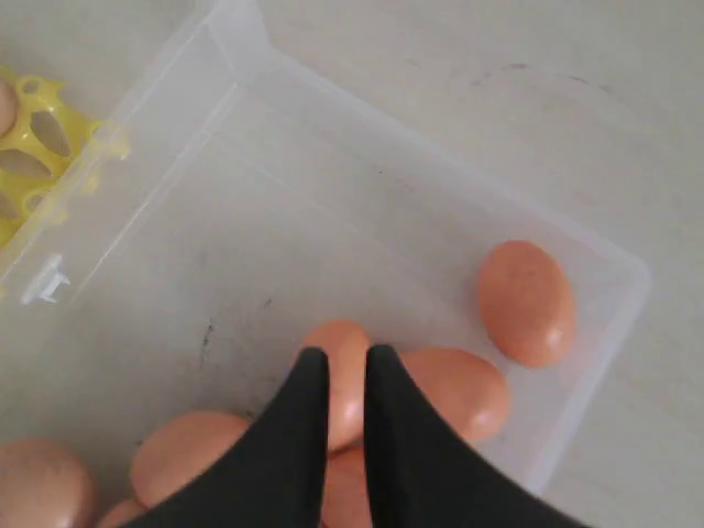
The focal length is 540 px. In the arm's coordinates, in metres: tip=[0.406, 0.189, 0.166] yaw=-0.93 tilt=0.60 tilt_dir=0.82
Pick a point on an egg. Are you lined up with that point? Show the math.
Egg: at (344, 336)
Spot straight below the gripper: (379, 376)
Gap right in the image ≈ -0.015 m
Gap up in the image ≈ 0.019 m
Image right, in the arm's axes = (cos(yaw), sin(yaw)) = (cos(-0.93), sin(-0.93)) = (0.598, -0.802)
Image up, in the arm's axes = (-sin(yaw), cos(yaw)) = (0.802, 0.598)
Move = gap right * image right + gap up * image up = -0.015 * (0.598, -0.802) + 0.019 * (0.802, 0.598) = (0.006, 0.023) m
New position = tip + move = (0.406, 0.189) + (0.006, 0.023) = (0.412, 0.212) m
Distance to move = sqrt(0.006^2 + 0.023^2) = 0.024 m
Lined up (within 0.02 m)? 0.024 >= 0.02, so no
